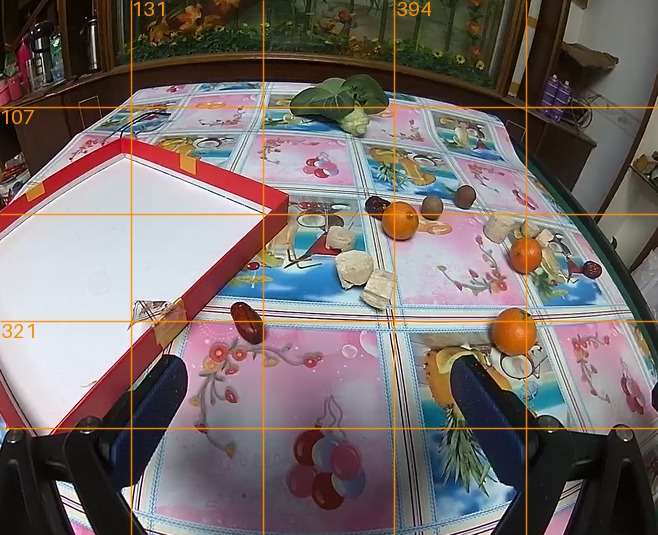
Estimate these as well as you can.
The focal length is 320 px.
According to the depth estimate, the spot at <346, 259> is 22.2 cm from the camera.
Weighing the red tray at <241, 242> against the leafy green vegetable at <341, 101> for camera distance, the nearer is the red tray.
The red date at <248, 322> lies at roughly 18.0 cm from the camera.
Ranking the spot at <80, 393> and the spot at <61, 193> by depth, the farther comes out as the spot at <61, 193>.
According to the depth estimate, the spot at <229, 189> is 27.3 cm from the camera.
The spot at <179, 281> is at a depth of 20.4 cm.
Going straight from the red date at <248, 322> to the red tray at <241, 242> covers 5.7 cm.
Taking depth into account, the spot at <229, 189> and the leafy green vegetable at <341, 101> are 23.3 cm apart.
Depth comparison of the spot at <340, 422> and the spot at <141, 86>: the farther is the spot at <141, 86>.
